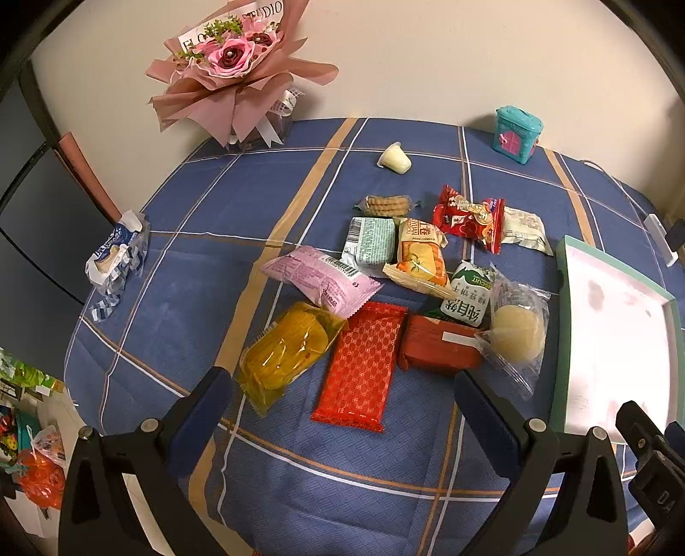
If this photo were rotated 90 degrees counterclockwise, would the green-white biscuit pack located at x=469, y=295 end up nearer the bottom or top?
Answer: top
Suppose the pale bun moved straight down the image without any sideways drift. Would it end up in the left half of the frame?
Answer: no
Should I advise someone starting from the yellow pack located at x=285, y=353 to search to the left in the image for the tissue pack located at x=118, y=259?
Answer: yes
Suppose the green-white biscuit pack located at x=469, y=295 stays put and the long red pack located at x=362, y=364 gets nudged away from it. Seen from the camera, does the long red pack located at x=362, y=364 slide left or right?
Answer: left
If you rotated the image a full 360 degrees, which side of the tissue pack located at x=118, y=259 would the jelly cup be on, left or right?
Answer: right
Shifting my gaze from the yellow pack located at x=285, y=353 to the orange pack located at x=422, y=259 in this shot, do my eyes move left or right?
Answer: right
